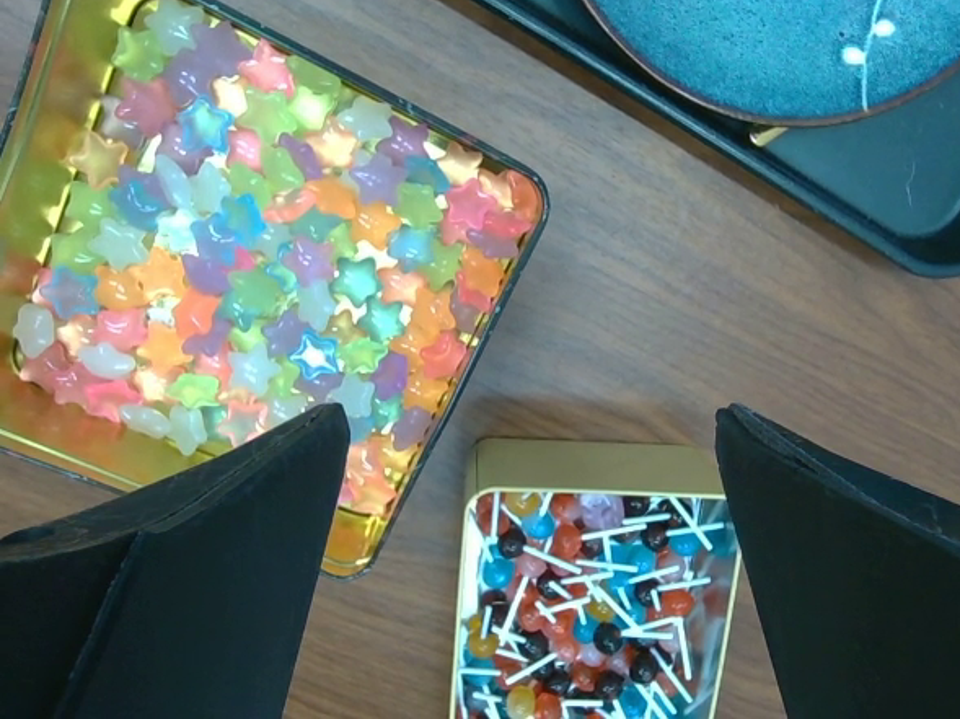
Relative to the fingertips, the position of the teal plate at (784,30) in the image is higher.
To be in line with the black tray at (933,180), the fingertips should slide 18.1 cm right.
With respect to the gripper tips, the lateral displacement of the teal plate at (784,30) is 10.1 cm right.
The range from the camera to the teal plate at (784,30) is 25.3 cm.
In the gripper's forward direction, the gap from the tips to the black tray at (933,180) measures 15.6 cm.
